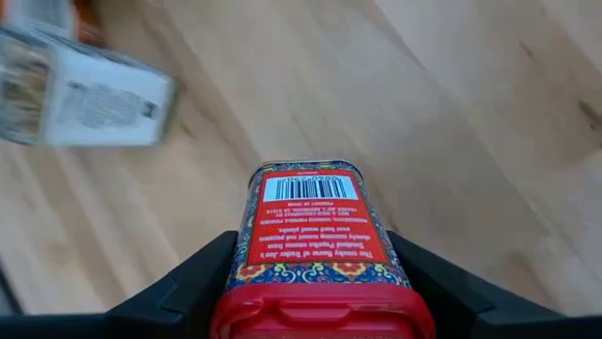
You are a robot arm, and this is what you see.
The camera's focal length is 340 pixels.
Up-down offset from the TCP line to the red spice tin at <314, 219>, per the wrist camera? [mm] Count up as positive.
=> 20
I want to know the distance between the gripper fingertips and the cap at <322, 321>. [mm]
=> 51
